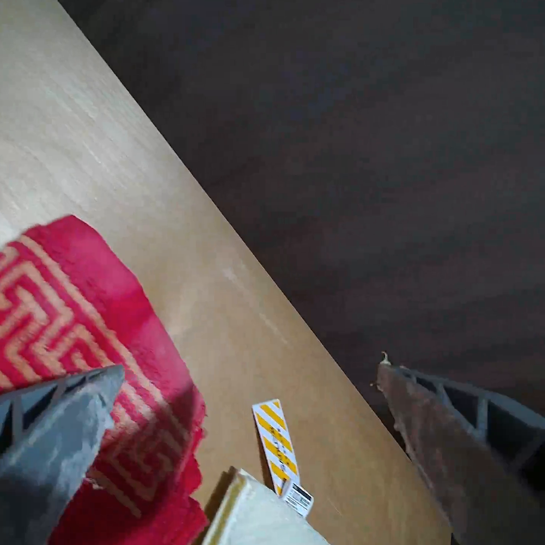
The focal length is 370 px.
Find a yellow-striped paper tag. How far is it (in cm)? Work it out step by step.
Location: (270, 421)
Edges: (265, 401), (286, 480)
Apparent size = sqrt((286 - 265)^2 + (480 - 401)^2) = 82 px
True size ≈ 7.0 cm
Distance from the camera = focal length * true size / apparent size = 370 * 7.0 / 82 = 31.6 cm
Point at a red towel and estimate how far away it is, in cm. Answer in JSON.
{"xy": [53, 306], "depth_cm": 14.4}
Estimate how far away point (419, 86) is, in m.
0.690
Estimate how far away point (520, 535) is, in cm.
5.3
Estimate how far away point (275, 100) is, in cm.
80.2
